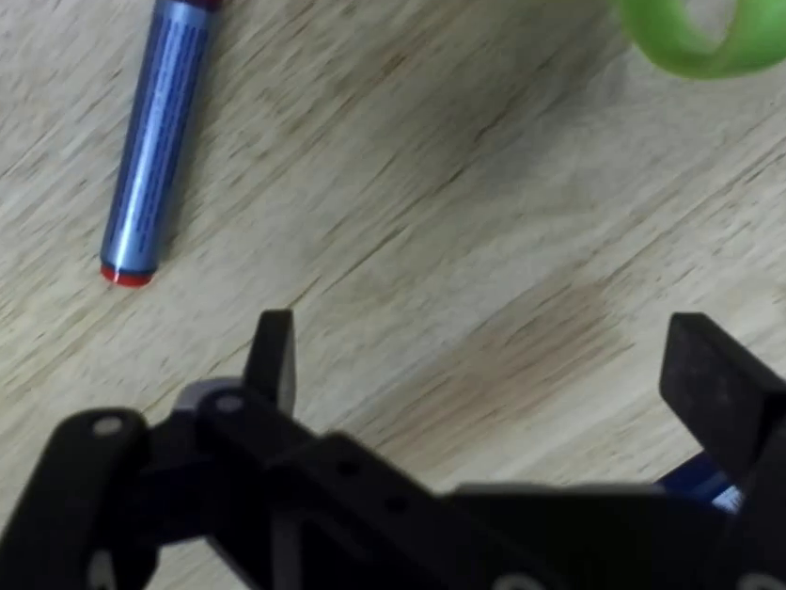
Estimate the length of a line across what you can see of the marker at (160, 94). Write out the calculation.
True size: about 1.6 cm
Endpoints: (137, 89), (192, 101)
Size in pixels = sqrt((192 - 137)^2 + (101 - 89)^2) = 56 px
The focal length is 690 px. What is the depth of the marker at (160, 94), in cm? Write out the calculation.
Distance = focal length * true size / size in pixels = 690 * 1.6 / 56 = 19.7 cm
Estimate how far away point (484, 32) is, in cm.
21.6
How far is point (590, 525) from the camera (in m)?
0.090
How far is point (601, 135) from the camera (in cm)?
23.5
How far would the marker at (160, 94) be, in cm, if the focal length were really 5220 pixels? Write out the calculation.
Distance = focal length * true size / size in pixels = 5220 * 1.6 / 56 = 149.1 cm
